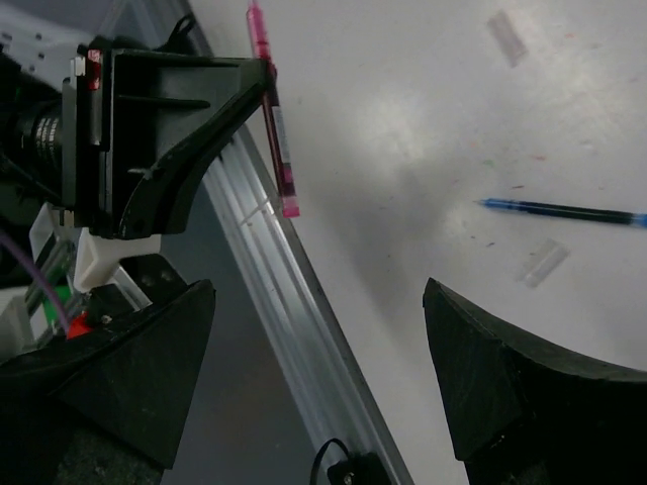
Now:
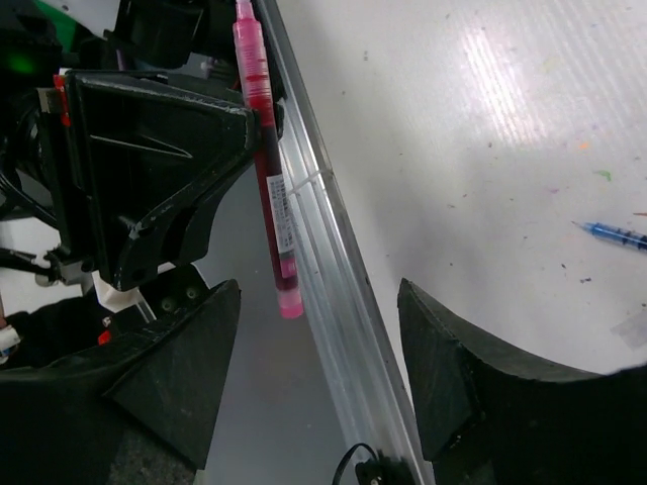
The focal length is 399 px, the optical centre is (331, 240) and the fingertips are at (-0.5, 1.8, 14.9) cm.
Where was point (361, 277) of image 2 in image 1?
[314, 288]
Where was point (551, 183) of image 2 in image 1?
[453, 175]
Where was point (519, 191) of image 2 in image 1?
[431, 186]
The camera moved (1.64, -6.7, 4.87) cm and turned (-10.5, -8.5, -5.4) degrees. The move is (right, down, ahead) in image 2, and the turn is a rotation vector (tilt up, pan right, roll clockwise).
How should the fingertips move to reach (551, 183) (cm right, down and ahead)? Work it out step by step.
Match in image 1: (453, 175)
Lens distortion: small
With the camera's turn undone = (453, 175) rotated by (10.5, 8.5, 5.4) degrees = (539, 106)
Shift in y = 106 - 183 = -77 px
Pixels from centre = 106 - 240 = -134 px
Depth = (focal length · move down - pixels from centre · move ahead) / shift = (399 · (-6.7) - (-134) · 4.87) / (-77) = (-2673.3 - (-652.58)) / (-77) = -2020.72 / (-77) = 26.2 cm
Right of the camera ≈ 14.6 cm
Down from the camera ≈ -3.8 cm
Offset = (right, down, depth) - fingertips = (14.6, -3.8, 26.2) - (-0.5, 1.8, 14.9) = (15.1, -5.6, 11.3) cm
Between the fingers? no
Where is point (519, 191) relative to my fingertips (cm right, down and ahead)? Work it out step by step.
Match in image 1: (431, 186)
Lens distortion: small
With the camera's turn undone = (431, 186) rotated by (10.5, 8.5, 5.4) degrees = (512, 118)
Shift in y = 118 - 191 = -73 px
Pixels from centre = 118 - 240 = -122 px
Depth = (focal length · move down - pixels from centre · move ahead) / shift = (399 · (-6.7) - (-122) · 4.87) / (-73) = (-2673.3 - (-594.14)) / (-73) = -2079.16 / (-73) = 28.5 cm
Right of the camera = (x - centre x) · depth / focal length = (519 - 331) · 28.5 / 399 = 13.4 cm
Down from the camera = (y - centre y) · depth / focal length = (191 - 240) · 28.5 / 399 = -3.5 cm
Offset = (right, down, depth) - fingertips = (13.4, -3.5, 28.5) - (-0.5, 1.8, 14.9) = (13.9, -5.3, 13.6) cm
Between the fingers? no
